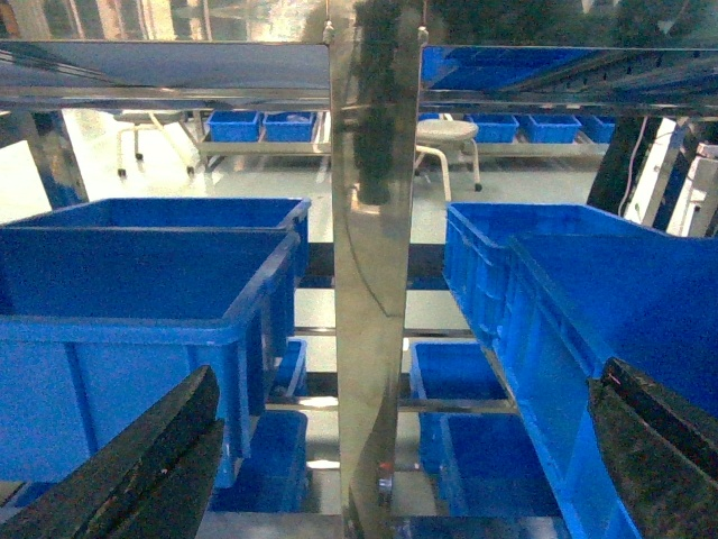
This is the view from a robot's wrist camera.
Prompt: From the camera's point of view, is the spot at pixel 296,447 or the spot at pixel 560,26 farther away? Answer in JSON.
Response: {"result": "spot at pixel 296,447"}

Prompt: From the camera's point of view, is the spot at pixel 86,421 or the spot at pixel 458,455 farther away? Answer in JSON.
Response: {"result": "spot at pixel 458,455"}

Prompt: From the camera's point of view, is the spot at pixel 92,437 or the spot at pixel 367,34 farther away? Answer in JSON.
Response: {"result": "spot at pixel 92,437"}

Prompt: Quick one: depth of the spot at pixel 134,521, in cm? Answer in JSON.
Response: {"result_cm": 7.3}

Prompt: In three-dimensional space, how far apart are the spot at pixel 86,421 and the spot at pixel 92,437, in cm? Answer in JSON.
Response: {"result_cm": 2.0}

